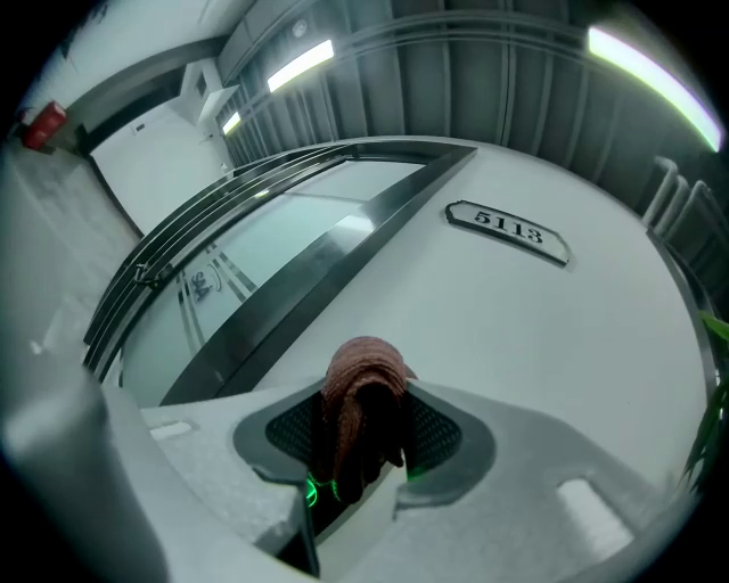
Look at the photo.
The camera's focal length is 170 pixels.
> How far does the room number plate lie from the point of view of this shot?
267mm
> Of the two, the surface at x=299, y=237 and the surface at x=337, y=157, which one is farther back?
The surface at x=337, y=157
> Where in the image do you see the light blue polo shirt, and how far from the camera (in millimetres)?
Not in frame
